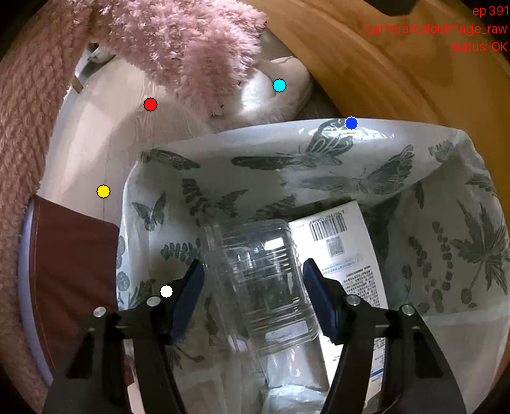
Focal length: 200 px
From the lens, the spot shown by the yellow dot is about 0.368 m away.
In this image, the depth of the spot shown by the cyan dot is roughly 0.263 m.
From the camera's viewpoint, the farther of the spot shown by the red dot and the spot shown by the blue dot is the spot shown by the red dot.
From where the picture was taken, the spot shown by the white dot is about 0.080 m away.
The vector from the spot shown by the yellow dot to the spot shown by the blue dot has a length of 0.495 m.
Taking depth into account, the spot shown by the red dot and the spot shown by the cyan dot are 0.362 m apart.
